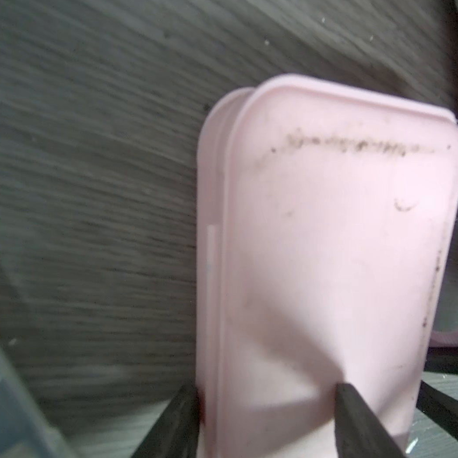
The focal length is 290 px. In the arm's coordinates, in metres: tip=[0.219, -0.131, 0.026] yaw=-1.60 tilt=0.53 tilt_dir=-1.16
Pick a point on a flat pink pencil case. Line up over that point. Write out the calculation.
Flat pink pencil case: pixel (333, 234)
Where the gripper would land: (259, 407)
Error right in the picture ≈ 0.014 m
Error up in the picture ≈ 0.054 m
Picture right, in the arm's axes = (cos(yaw), sin(yaw)) = (cos(-1.60), sin(-1.60)) = (-0.029, -1.000)
Picture up, in the arm's axes = (-sin(yaw), cos(yaw)) = (1.000, -0.029)
Move = error right × picture right + error up × picture up = 0.014 × (-0.029, -1.000) + 0.054 × (1.000, -0.029) = (0.054, -0.016) m
Goal = tip + move = (0.219, -0.131) + (0.054, -0.016) = (0.273, -0.147) m
Length of the move = √(0.054² + (-0.016)²) = 0.056 m
Lined up already (within 0.02 m)? 0.056 ≥ 0.02, so no
